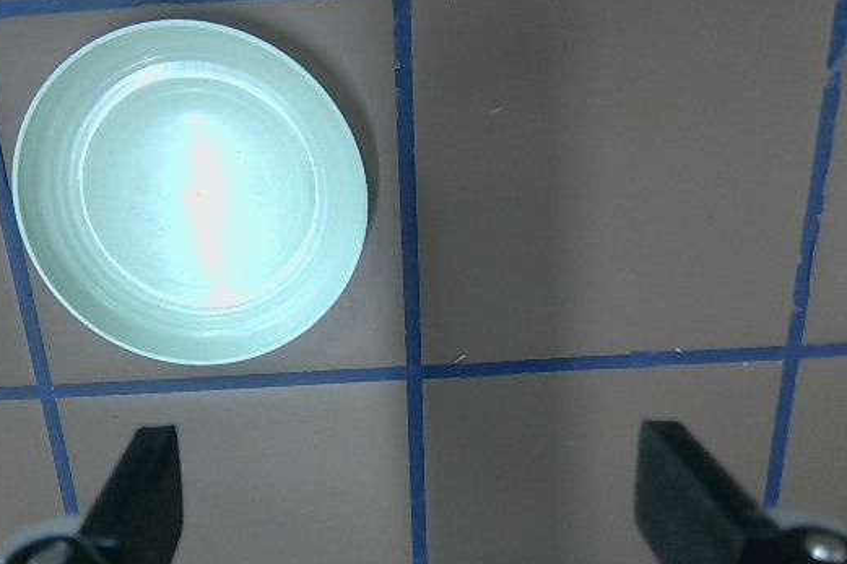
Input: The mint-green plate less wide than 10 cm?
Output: No.
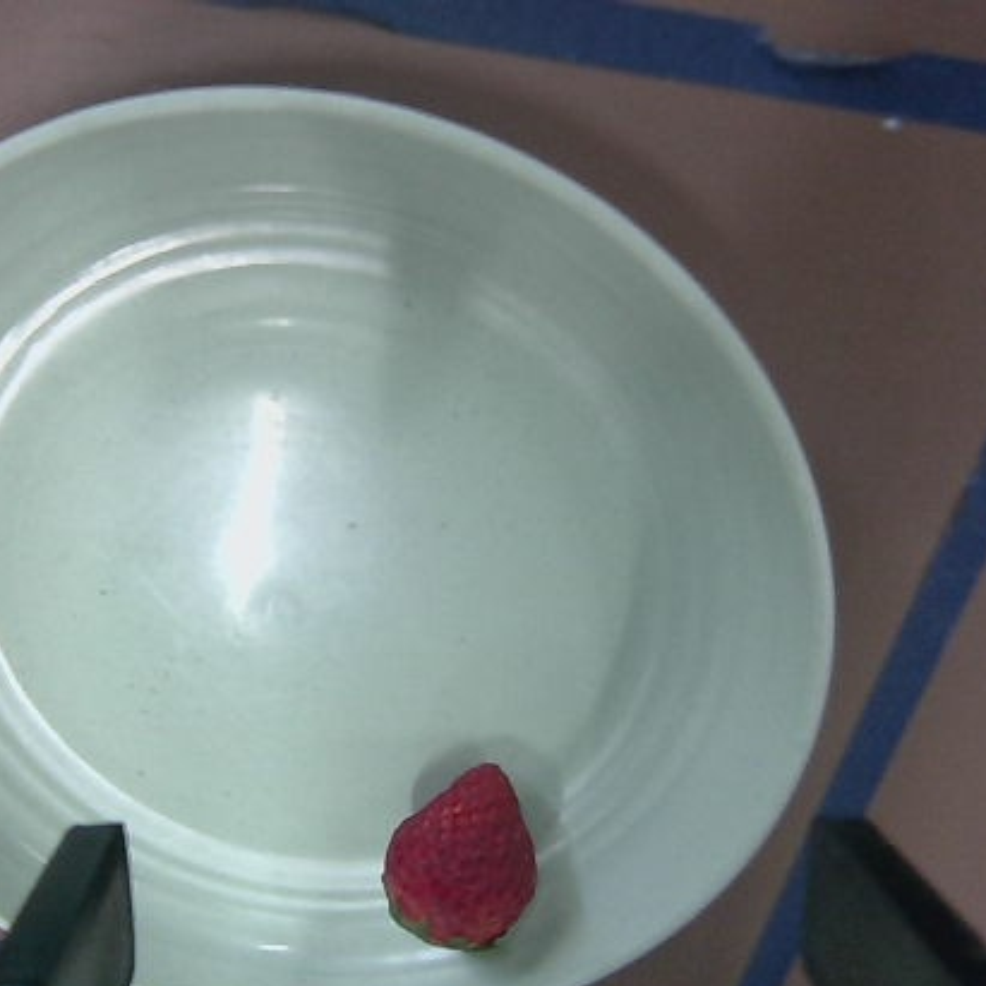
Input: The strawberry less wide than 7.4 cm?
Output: Yes.
